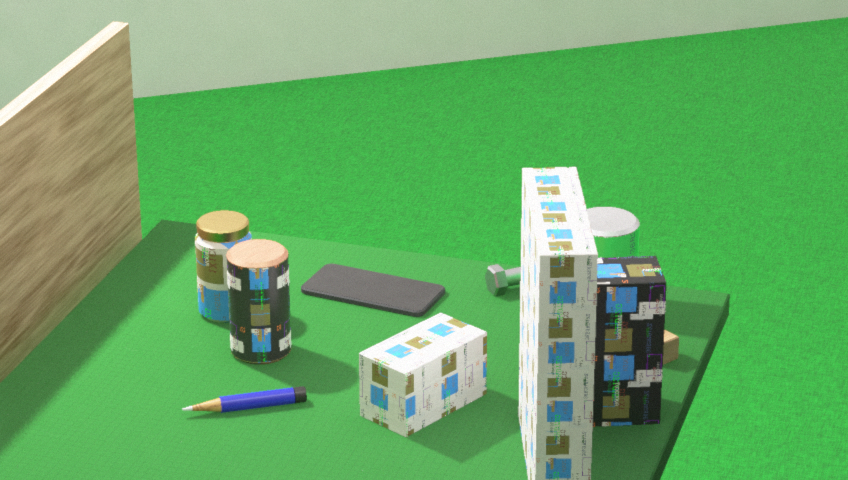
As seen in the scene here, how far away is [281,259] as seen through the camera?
7.955 feet

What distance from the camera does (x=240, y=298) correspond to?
2431 mm

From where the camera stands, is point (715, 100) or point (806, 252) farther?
point (715, 100)

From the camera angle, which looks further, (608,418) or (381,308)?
(381,308)

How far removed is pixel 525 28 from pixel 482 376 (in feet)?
9.13

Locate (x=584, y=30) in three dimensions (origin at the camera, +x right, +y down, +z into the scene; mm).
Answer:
(361, -472, 5144)

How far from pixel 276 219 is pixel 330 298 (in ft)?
5.69

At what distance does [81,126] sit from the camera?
2627 millimetres

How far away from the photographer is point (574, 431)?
214.2cm

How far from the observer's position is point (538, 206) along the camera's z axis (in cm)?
215.7

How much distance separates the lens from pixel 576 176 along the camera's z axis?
7.286ft

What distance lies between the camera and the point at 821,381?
12.278 feet

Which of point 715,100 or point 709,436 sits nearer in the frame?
point 709,436

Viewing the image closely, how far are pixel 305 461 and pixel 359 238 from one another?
1.98m

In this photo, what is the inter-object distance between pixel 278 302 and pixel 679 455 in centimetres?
125.2

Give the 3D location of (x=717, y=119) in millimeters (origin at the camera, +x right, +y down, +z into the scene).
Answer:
(612, -251, 4768)

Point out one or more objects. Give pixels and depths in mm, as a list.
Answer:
- box [629,341]: 2300 mm

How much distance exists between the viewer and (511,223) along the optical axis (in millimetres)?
4304
